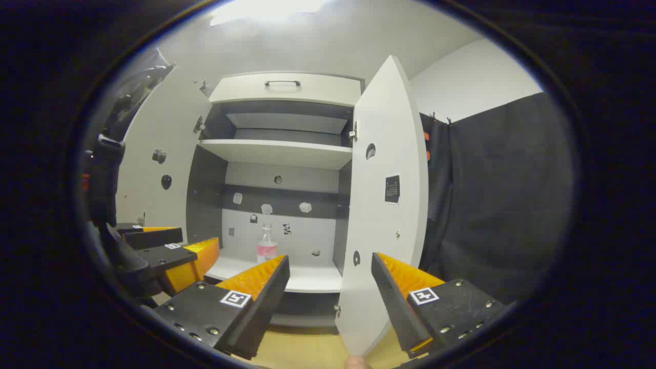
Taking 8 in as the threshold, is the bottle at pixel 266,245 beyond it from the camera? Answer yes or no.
Yes
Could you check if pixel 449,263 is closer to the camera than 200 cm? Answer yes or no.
Yes
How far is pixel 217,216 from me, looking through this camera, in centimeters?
I'd say 51.2 cm.
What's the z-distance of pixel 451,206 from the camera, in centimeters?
80.5 cm or so.
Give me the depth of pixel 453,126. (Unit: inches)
Close to 33.0 in.
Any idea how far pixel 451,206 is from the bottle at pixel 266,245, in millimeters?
It's about 1019 mm.
